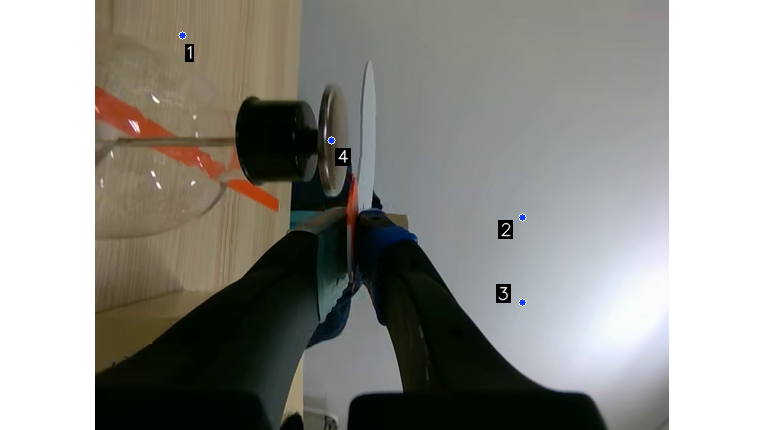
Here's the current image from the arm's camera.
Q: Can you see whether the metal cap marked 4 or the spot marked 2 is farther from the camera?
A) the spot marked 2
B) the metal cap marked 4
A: A)
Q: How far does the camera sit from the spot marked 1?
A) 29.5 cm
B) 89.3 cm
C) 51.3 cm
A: A)
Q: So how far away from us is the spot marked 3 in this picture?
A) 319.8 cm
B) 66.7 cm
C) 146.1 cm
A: C)
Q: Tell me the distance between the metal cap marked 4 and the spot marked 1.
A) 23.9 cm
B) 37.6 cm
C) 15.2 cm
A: A)
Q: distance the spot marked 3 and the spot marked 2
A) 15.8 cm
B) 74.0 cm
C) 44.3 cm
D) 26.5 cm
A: C)
